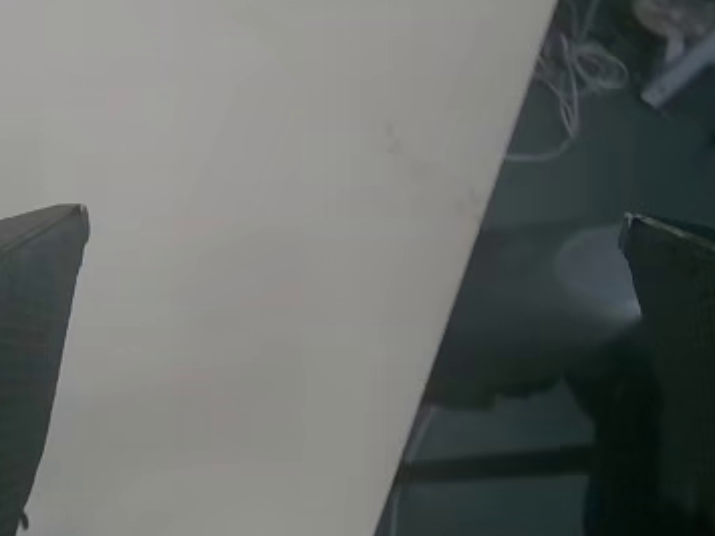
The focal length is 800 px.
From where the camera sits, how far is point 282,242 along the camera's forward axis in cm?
17.2

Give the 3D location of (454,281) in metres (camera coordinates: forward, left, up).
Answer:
(0.186, -0.022, -0.003)

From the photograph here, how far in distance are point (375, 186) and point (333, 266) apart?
27mm

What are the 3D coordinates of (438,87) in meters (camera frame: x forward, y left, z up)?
(0.217, -0.022, 0.050)

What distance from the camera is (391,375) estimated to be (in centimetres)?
16.7

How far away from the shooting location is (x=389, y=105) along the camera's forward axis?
20.7 centimetres

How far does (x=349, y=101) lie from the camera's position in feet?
0.66

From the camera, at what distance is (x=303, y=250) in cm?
17.3

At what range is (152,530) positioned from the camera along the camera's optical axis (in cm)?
12.3

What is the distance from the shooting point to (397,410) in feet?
0.54

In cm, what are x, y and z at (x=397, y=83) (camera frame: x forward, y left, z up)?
(21.1, -1.1, 5.0)

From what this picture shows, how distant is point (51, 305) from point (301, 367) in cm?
7.7

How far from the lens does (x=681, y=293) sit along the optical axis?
0.09 metres

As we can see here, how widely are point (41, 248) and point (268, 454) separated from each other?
75 mm

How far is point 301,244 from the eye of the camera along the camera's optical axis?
0.17 metres

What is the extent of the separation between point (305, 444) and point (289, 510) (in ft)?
0.04

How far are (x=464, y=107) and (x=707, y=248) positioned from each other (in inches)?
5.42

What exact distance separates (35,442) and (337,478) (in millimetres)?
77
